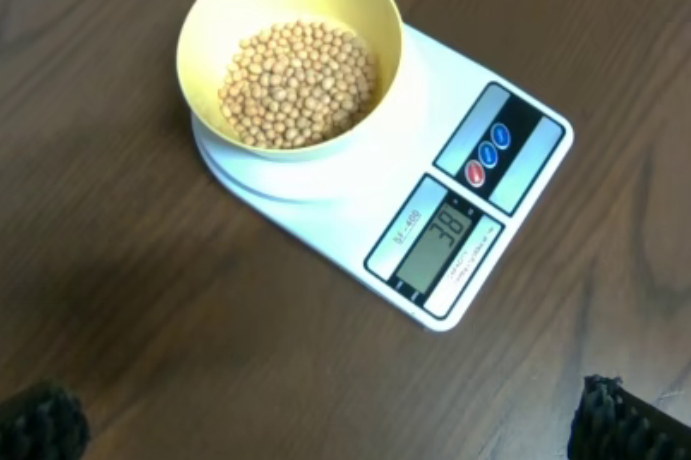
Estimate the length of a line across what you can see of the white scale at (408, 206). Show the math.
Real span ≈ 15.1 cm
Edges: (308, 246), (443, 44)
Span in the image = √((443 - 308)² + (246 - 44)²) = 243 px
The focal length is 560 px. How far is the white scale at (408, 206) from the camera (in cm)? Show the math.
Distance = focal length · real span / span in the image = 560 · 15.1 / 243 = 34.8 cm
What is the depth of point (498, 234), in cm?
31.6
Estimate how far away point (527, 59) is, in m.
0.365
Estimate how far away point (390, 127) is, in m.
0.321
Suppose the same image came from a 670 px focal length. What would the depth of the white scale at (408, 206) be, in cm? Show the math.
Distance = focal length · real span / span in the image = 670 · 15.1 / 243 = 41.6 cm
